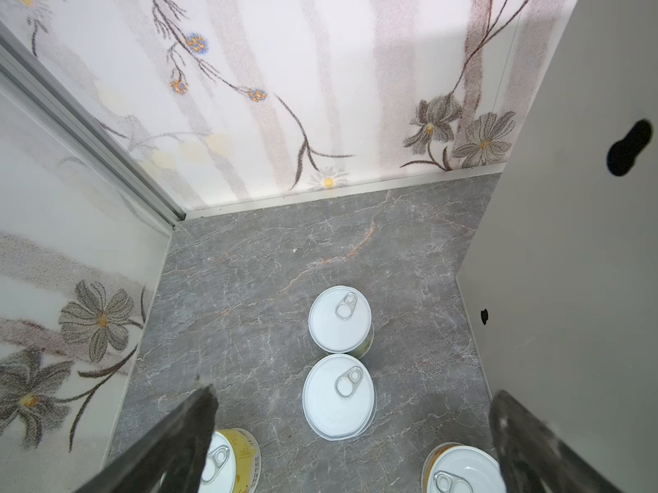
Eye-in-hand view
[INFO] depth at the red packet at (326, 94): not found
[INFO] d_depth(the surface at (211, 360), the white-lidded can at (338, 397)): 11 centimeters
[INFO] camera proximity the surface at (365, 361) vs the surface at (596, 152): the surface at (596, 152)
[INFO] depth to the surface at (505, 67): 37 centimeters
